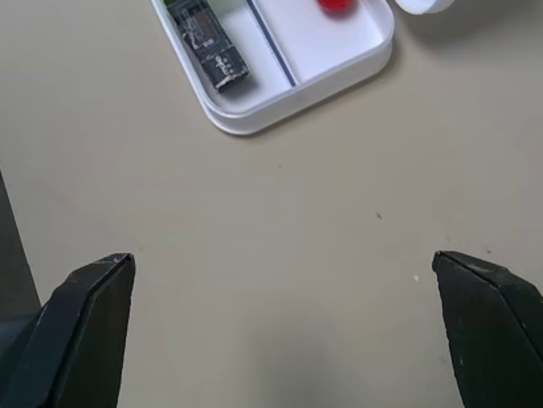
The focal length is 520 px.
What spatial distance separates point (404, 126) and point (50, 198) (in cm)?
15.5

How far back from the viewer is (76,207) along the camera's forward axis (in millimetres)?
224

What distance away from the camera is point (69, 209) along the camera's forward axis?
224 millimetres

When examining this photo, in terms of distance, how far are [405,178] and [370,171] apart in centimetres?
1.4

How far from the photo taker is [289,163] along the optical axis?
0.722 ft

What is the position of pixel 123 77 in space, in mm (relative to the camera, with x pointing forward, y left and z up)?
(241, 68, 58)

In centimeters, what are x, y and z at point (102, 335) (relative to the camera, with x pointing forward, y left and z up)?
(9.5, 3.2, -2.5)

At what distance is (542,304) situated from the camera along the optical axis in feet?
0.305

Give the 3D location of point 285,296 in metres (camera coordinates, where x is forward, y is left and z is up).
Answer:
(0.203, -0.005, -0.036)

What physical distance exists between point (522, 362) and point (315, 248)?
12.5cm

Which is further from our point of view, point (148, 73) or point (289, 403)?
point (148, 73)

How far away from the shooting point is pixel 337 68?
21.7cm

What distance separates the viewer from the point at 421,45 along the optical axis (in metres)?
0.230

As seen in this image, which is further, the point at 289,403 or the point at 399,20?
the point at 399,20

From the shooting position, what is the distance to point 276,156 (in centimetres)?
22.2

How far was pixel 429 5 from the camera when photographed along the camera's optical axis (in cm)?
20.7

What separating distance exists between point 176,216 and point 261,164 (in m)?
0.042

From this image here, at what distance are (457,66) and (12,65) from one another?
8.03 inches

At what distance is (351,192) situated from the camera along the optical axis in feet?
0.698

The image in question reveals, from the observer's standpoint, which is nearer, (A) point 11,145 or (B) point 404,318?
(B) point 404,318

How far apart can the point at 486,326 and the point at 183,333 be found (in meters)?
0.132
